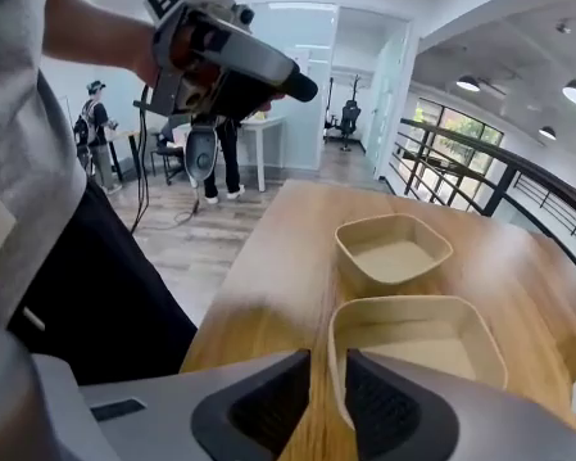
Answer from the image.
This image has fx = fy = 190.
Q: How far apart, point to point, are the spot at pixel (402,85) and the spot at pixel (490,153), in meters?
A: 1.959 meters.
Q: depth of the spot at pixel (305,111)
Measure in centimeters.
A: 255.0 centimeters.
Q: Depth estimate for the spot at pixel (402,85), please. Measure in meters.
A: 2.046 meters.
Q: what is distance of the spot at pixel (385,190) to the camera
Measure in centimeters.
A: 244.4 centimeters.
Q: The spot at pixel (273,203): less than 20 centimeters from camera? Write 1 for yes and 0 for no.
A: 0
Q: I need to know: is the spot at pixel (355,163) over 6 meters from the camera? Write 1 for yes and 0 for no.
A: 0
